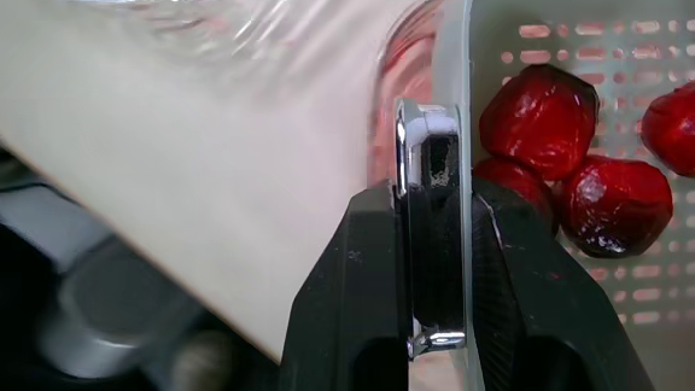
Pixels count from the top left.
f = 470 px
So how far is the colander at (620, 11) from the red cherry at (539, 118)? No need to be exact. -> 4 centimeters.
How wide do my fingers need to spread to hold the red cherry at (539, 118)? No need to be exact. -> 3 centimeters.
How far off is the colander at (620, 11) from whoever took this picture? No need to be exact. -> 14 centimeters.
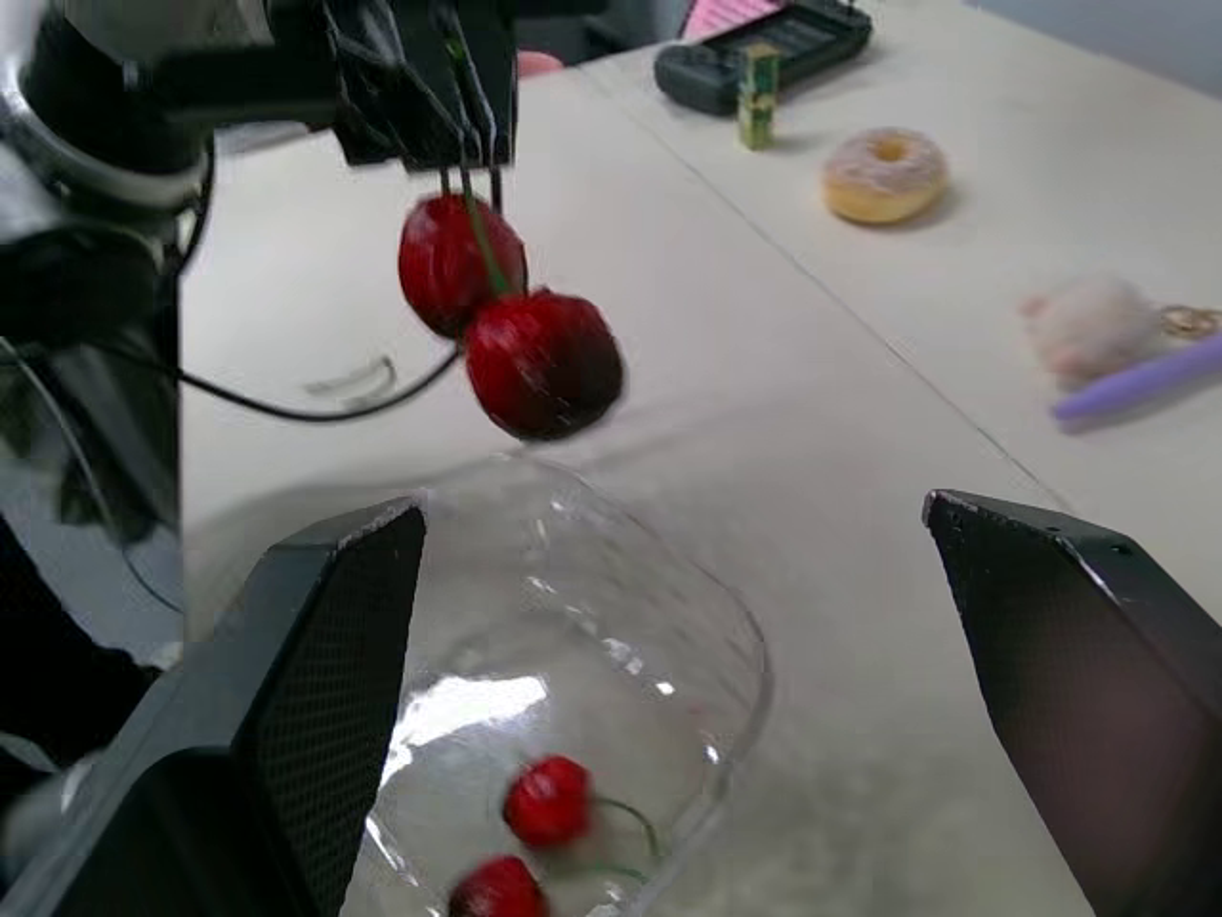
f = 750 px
So how far is the donut at (888, 172) from the cherry at (545, 367)? No need to be exact. -> 43 centimeters.
How wide do my fingers need to spread to hold the donut at (888, 172)? No need to be exact. -> 8 centimeters.
How far off is the stem at (613, 803) from whoever took this picture? No need to be exact. -> 27 centimeters.
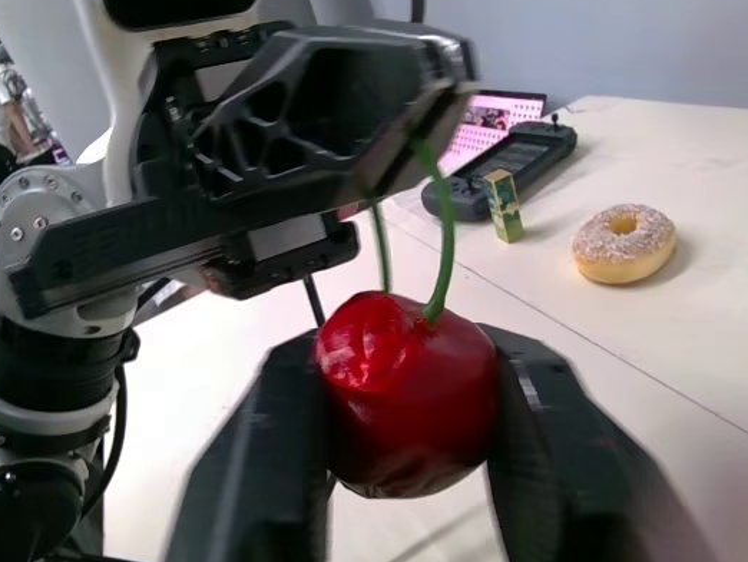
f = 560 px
How far off is the donut at (626, 241) from whoever took this picture? No need to be exact. -> 44 centimeters.
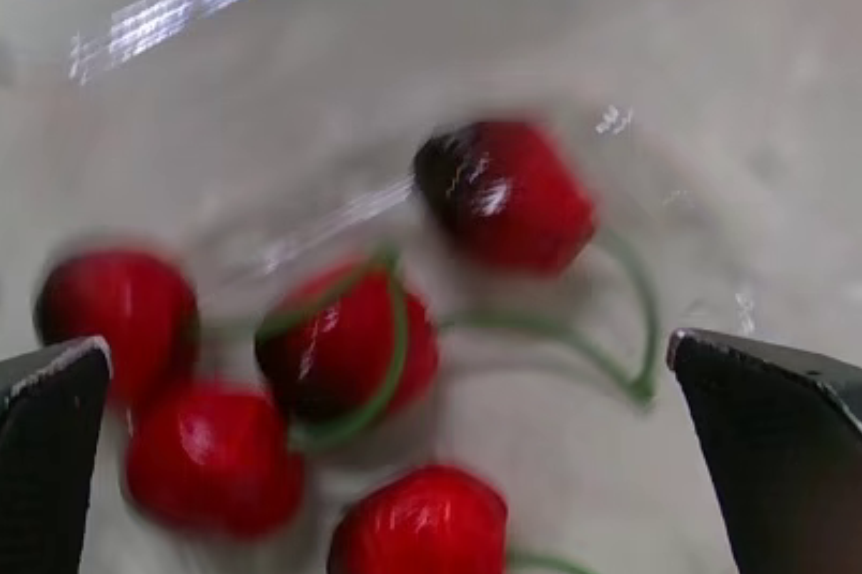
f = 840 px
How far off is the cherry at (215, 465) from whoever took this picture? No need to be exact. -> 14 centimeters.
